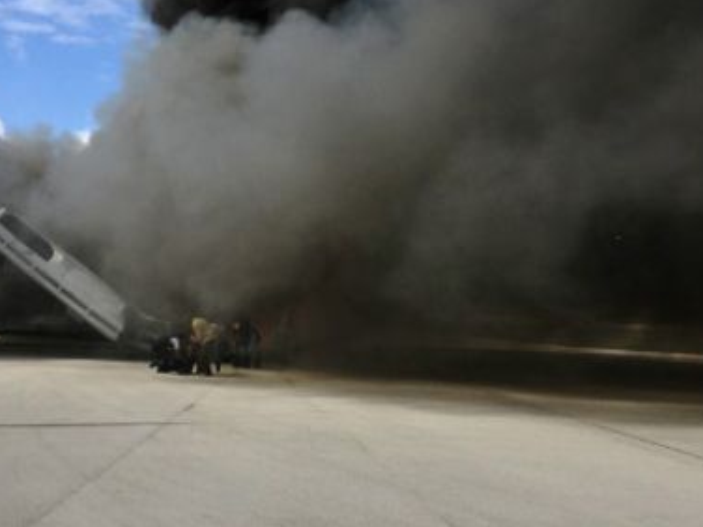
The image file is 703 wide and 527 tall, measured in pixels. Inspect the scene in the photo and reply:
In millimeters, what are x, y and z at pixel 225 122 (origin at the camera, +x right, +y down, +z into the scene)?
(-2285, -2552, 18418)

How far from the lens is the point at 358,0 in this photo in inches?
694

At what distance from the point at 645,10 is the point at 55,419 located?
33.3 feet

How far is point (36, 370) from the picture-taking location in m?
17.5

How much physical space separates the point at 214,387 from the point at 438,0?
6986 mm

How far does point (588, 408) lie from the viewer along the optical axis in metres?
14.4

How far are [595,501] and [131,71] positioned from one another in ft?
50.8

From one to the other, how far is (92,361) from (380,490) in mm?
14060

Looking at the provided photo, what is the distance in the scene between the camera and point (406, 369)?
2169cm

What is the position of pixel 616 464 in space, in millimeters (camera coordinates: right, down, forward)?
(2366, 1800, 9145)

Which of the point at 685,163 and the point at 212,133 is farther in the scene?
the point at 212,133

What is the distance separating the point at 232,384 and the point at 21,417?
5455 mm

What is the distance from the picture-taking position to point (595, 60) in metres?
15.5

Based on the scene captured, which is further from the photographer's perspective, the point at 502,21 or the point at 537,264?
the point at 537,264

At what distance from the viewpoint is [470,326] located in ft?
107

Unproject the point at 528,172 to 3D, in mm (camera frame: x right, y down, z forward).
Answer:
(2821, -1448, 16372)

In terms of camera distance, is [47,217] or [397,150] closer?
[397,150]

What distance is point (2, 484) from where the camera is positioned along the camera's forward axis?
24.2ft

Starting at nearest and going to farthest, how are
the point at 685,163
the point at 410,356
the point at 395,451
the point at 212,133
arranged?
the point at 395,451, the point at 685,163, the point at 212,133, the point at 410,356

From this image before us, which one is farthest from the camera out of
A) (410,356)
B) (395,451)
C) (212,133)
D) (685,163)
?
(410,356)

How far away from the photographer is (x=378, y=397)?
48.3 feet

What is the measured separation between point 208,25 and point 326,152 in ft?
13.8

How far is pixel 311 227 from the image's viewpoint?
59.8 ft
